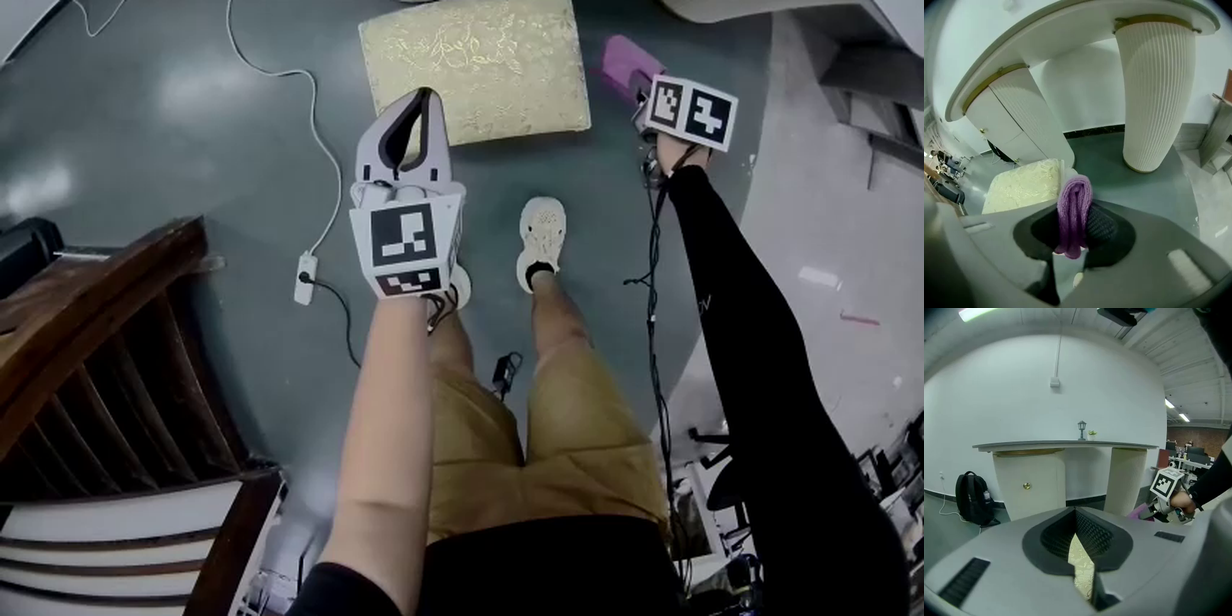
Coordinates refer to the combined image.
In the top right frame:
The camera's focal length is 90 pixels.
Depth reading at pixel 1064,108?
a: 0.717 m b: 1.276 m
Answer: a
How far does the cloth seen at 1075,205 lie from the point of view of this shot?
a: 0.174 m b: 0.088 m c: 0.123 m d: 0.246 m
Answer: b
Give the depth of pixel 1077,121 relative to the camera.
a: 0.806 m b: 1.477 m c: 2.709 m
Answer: a
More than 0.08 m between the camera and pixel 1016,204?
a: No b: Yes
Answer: b
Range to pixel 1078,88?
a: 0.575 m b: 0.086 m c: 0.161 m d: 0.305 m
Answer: a
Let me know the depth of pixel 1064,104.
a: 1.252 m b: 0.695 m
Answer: b
